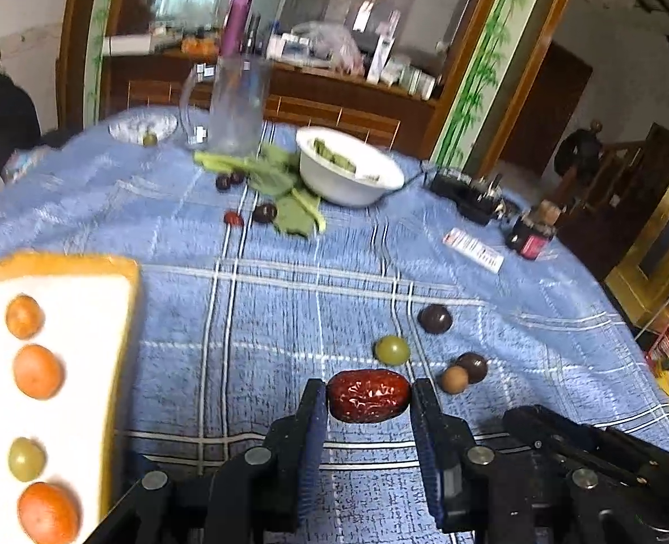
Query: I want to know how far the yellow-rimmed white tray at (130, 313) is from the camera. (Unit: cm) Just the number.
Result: 18.8
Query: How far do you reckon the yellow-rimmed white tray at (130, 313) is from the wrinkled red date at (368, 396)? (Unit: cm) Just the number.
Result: 15.9
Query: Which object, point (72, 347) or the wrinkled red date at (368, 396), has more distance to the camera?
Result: point (72, 347)
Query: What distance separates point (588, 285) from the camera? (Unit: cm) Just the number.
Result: 42.2
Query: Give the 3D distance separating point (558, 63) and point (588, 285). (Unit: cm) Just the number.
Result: 457.8
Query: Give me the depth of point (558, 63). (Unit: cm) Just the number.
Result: 317.9
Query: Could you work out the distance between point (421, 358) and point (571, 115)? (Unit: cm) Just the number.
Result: 509.6
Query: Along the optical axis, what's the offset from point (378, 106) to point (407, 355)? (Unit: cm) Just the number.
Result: -78.0
